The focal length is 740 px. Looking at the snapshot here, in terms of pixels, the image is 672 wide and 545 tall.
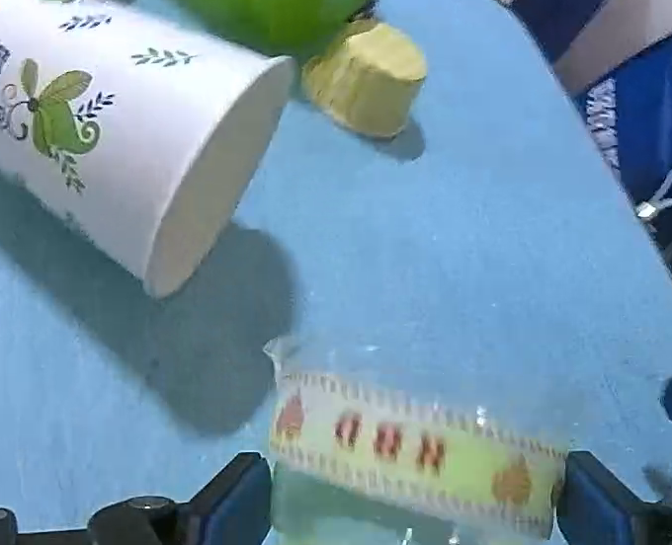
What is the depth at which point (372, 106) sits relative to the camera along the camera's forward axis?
11.11 inches

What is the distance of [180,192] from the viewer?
15.5 centimetres

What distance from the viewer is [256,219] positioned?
239 millimetres

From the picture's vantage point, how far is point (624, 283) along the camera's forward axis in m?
0.318

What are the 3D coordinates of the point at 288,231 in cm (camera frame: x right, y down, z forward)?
(-1.6, -1.3, 24.2)

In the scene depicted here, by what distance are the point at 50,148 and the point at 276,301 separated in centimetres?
8.6

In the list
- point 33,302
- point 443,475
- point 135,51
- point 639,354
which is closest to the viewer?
point 443,475

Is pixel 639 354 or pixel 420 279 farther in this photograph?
pixel 639 354

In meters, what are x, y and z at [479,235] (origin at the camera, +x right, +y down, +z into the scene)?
(0.057, -0.015, 0.288)

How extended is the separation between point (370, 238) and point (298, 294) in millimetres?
42

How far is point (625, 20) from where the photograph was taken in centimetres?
82.2

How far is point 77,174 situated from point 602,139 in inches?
23.47

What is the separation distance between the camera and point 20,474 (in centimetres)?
15.8

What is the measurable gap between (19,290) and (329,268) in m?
0.100

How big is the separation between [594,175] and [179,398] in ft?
0.853

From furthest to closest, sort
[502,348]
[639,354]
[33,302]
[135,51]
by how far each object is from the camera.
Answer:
[639,354]
[502,348]
[33,302]
[135,51]

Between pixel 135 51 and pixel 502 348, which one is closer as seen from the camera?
pixel 135 51

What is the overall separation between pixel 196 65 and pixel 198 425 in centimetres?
9.0

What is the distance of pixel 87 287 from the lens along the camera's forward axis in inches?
7.69

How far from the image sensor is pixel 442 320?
0.824 feet

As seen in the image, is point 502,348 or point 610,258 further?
point 610,258

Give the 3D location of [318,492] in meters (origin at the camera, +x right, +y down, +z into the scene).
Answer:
(-0.004, 0.040, 0.130)

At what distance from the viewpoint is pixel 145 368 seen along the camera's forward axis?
0.190 meters
